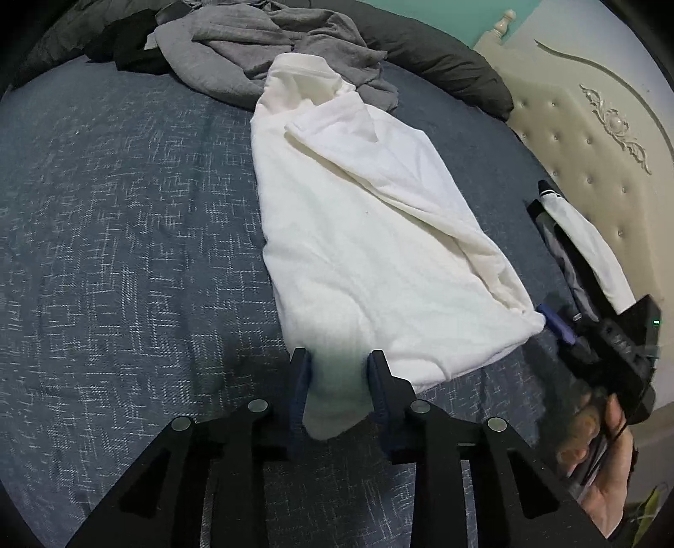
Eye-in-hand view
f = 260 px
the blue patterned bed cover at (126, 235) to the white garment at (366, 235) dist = 6.5 inches
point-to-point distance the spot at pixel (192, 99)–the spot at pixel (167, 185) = 5.9 inches
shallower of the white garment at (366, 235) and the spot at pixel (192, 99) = The white garment at (366, 235)
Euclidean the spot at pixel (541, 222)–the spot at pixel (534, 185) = 9.3 inches
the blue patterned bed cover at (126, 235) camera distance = 5.0 inches
